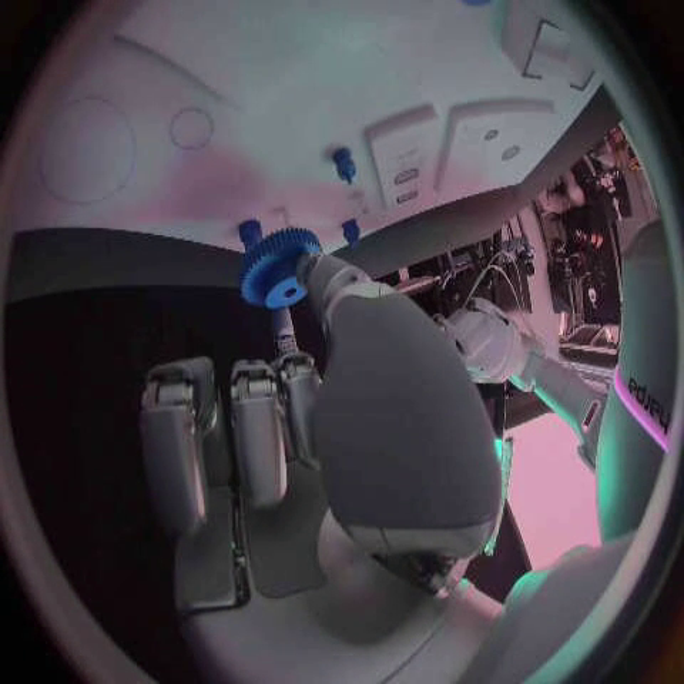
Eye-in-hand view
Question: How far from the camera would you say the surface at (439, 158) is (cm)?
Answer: about 12.9 centimeters

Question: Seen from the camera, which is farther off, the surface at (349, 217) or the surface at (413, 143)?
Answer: the surface at (349, 217)

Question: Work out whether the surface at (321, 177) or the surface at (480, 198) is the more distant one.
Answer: the surface at (480, 198)

